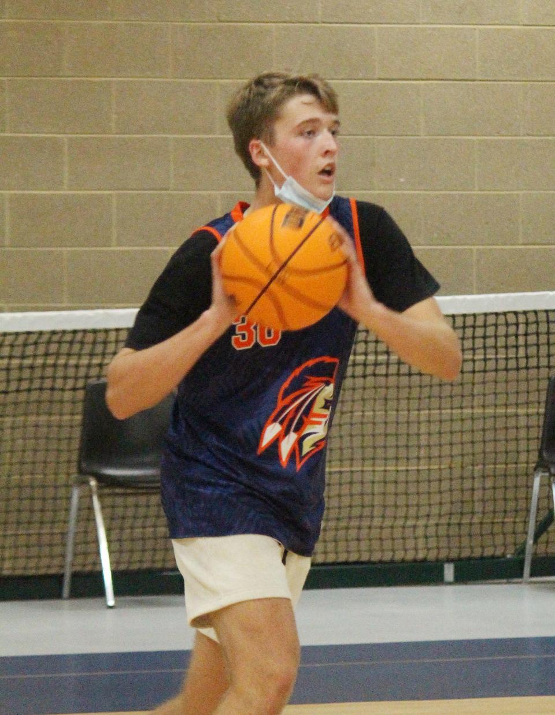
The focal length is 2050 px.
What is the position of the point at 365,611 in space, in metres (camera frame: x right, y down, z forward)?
(0.43, 1.25, 10.09)

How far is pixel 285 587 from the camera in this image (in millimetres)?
4227

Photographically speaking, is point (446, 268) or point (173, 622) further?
point (446, 268)

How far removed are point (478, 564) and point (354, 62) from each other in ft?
9.87

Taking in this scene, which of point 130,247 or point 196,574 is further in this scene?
point 130,247

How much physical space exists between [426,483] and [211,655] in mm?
7554

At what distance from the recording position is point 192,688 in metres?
4.45

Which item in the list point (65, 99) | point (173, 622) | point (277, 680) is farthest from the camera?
point (65, 99)

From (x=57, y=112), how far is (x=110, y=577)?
2.81 metres

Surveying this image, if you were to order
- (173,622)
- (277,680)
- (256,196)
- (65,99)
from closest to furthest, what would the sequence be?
1. (277,680)
2. (256,196)
3. (173,622)
4. (65,99)

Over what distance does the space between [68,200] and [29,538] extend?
6.32 ft

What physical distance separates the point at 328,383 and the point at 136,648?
4.17 m

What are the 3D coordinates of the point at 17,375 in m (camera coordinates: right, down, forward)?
(-1.46, 0.10, 11.54)

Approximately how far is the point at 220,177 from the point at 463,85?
1.58m

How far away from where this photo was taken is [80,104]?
11.7 m

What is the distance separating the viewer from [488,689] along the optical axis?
6.94 meters

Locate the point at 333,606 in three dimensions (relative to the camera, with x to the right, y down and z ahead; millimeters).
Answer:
(286, 1263, 10406)

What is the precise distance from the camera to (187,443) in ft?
14.7

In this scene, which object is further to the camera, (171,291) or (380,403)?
(380,403)

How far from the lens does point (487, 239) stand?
12.2 m

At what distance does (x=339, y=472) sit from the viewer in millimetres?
11883

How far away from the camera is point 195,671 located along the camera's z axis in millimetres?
4484

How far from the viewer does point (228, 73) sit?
11828 millimetres
